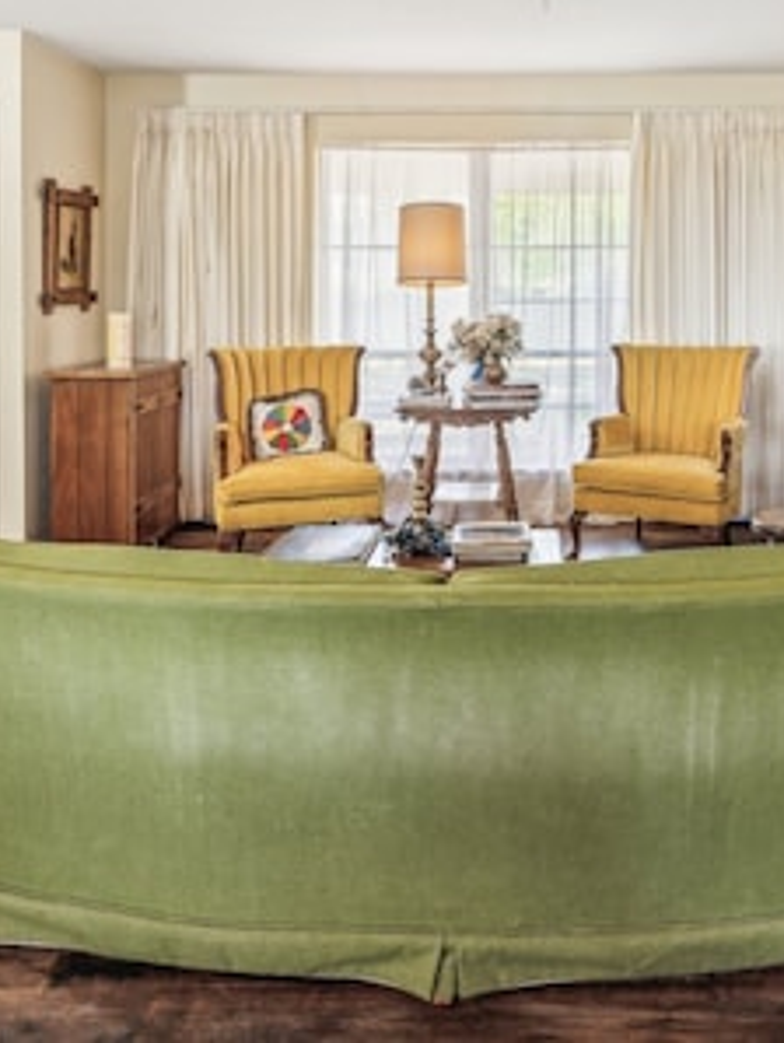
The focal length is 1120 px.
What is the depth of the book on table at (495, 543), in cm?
334.4
